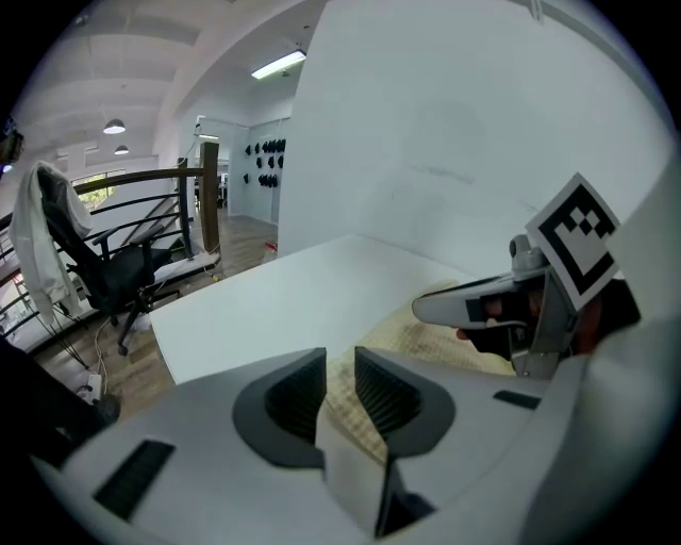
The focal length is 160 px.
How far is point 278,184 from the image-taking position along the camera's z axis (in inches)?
119.94

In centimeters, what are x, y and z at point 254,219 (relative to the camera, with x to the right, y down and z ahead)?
(-214.5, -132.2, 357.4)

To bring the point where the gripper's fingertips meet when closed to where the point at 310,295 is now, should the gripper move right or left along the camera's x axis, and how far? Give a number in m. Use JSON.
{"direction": "left", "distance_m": 0.063}

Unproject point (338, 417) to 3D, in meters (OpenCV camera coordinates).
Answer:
(-0.002, 0.133, 0.118)

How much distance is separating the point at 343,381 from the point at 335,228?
0.575 metres

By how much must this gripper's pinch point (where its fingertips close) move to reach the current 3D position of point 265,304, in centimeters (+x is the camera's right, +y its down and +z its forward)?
(-12.6, -0.4, 12.1)

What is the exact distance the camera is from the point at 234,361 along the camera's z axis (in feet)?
0.475

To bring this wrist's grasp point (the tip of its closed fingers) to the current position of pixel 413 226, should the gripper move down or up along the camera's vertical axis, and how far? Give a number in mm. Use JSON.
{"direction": "up", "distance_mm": 211}

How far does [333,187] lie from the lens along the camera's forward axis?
58.7cm

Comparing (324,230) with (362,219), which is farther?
(324,230)

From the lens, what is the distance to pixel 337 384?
0.481 feet

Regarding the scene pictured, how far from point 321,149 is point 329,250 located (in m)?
0.449

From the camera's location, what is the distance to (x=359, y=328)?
232 mm

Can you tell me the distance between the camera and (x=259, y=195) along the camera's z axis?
341.2cm

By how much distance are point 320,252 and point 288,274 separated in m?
0.140

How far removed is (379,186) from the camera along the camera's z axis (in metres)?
0.509

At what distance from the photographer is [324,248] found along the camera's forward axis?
0.461 metres

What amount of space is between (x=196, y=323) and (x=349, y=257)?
363 millimetres

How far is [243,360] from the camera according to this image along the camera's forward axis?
14.9 centimetres

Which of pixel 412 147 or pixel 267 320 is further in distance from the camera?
pixel 412 147

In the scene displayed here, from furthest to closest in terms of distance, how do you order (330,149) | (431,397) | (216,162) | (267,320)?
(216,162) > (330,149) > (267,320) > (431,397)

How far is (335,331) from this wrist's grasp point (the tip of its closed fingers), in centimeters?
11.4

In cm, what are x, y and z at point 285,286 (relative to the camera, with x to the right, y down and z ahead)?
(-10.2, 2.5, 28.3)

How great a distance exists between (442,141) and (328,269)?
528 mm

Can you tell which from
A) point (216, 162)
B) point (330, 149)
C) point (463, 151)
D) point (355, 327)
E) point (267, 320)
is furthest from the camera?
point (216, 162)

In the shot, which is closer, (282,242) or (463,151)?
(463,151)

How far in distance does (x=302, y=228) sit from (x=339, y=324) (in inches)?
23.40
